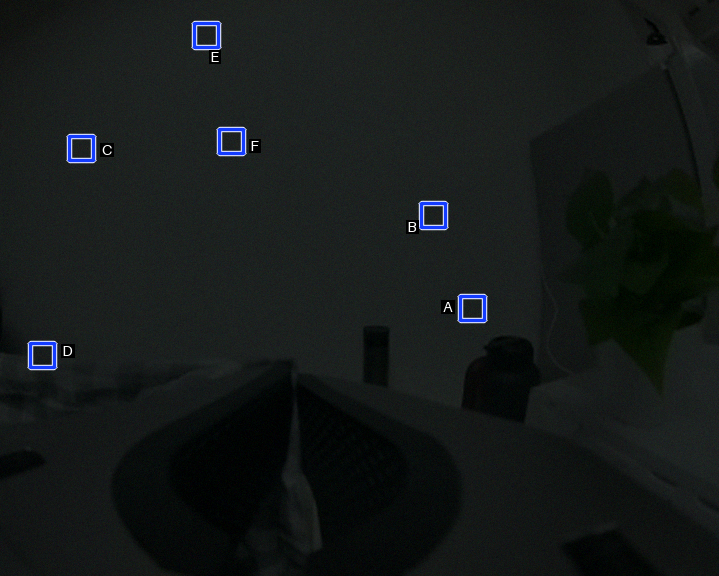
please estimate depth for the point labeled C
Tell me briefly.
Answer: Depth: 57.6cm.
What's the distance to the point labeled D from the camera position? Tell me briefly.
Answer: I'd say 63.1cm.
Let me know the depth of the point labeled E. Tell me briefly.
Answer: That's 60.4cm.
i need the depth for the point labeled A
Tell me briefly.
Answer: It's 83.5cm away.
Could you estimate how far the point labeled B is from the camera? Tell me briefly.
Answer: Somewhere near 78.7cm.
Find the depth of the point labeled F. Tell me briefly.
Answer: About 67.0cm.
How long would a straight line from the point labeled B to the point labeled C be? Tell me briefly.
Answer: That's roughly 115.9cm.
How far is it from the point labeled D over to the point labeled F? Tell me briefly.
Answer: ~102.9cm
